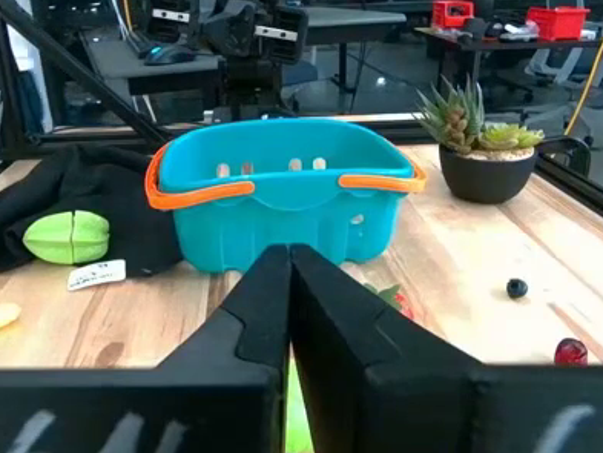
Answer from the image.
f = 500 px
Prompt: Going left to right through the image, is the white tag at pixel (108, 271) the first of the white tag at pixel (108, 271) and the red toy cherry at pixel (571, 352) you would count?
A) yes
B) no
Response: A

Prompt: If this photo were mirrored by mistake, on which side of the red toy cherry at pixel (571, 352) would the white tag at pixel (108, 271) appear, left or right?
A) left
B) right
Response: B

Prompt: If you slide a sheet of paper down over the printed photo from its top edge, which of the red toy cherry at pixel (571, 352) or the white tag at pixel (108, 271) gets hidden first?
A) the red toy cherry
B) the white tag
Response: B

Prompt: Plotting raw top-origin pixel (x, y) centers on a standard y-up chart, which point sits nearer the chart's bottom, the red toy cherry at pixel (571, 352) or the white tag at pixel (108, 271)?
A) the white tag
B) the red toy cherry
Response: A

